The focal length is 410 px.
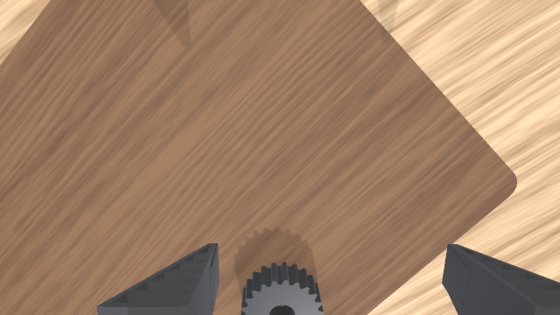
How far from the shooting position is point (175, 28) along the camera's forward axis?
0.568 ft

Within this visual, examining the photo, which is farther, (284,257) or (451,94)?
(284,257)

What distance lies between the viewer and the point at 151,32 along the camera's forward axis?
0.173 m

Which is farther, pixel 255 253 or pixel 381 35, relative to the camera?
pixel 255 253

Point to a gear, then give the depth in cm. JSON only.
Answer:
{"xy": [281, 292], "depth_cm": 19.5}

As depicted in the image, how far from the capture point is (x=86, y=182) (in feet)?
0.631

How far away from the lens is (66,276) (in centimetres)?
20.7

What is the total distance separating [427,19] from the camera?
0.576 ft

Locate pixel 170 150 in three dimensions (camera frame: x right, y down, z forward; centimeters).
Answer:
(-5.0, -0.3, 18.9)

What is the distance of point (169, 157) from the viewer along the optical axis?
0.190m

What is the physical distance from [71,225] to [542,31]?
23.1 centimetres

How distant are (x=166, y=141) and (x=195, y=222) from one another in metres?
0.042

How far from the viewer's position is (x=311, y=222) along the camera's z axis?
20.2cm

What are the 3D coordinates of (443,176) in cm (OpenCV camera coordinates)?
(7.8, 0.9, 19.7)

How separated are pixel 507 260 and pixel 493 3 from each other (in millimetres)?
127

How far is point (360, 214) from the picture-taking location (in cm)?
20.2

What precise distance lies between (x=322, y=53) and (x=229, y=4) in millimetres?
44
